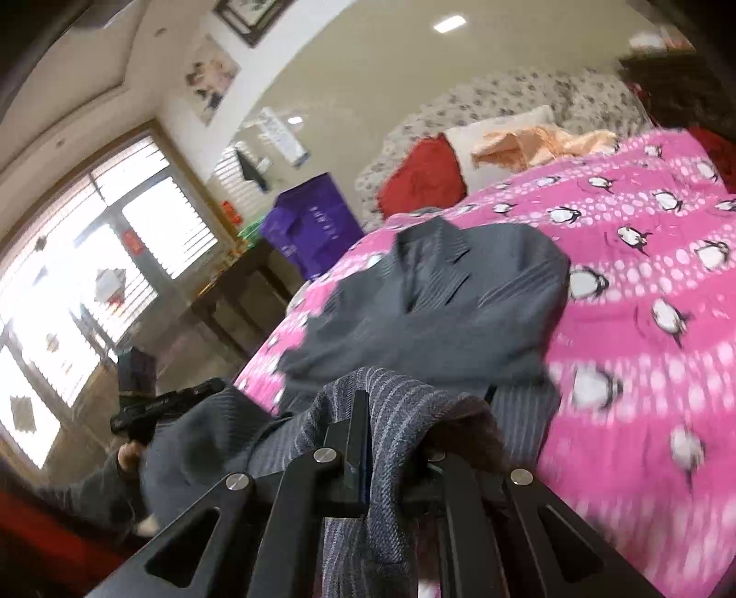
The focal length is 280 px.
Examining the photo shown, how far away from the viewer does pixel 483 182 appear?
0.777m

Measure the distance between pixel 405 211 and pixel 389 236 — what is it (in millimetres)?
453

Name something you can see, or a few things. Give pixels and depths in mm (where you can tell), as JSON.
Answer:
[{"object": "dark table", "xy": [244, 270], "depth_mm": 1959}, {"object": "jacket", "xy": [442, 304]}]

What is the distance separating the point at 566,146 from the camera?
495mm

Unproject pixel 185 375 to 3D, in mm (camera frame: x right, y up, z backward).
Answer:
(-1762, -470, -2263)

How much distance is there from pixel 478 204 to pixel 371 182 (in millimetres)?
845

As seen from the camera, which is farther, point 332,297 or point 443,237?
point 332,297

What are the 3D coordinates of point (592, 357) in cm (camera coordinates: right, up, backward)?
(20.9, -2.9, -20.7)

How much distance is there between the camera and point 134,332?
6.259ft

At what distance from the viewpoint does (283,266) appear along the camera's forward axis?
2.645m

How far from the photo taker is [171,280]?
2.178 m

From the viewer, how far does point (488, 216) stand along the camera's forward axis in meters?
0.445

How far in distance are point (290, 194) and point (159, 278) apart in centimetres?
208.9

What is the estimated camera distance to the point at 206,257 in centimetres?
242.0

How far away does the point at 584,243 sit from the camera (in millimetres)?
276

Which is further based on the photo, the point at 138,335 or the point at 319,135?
the point at 138,335

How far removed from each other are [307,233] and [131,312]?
217.3 centimetres

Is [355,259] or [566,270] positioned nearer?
[566,270]
